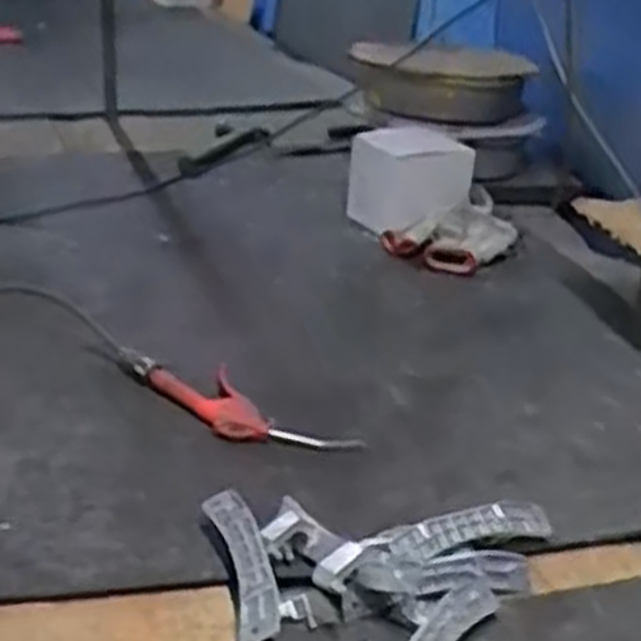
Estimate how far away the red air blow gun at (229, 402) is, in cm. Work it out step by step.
Endpoints: (122, 354), (364, 445)
Actual span ≈ 25.2 cm
Apparent span = sqrt((364 - 122)^2 + (445 - 354)^2) = 259 px
Focal length ≈ 1040 px
Distance from the camera = focal length * actual span / apparent span = 1040 * 25.2 / 259 = 101.2 cm
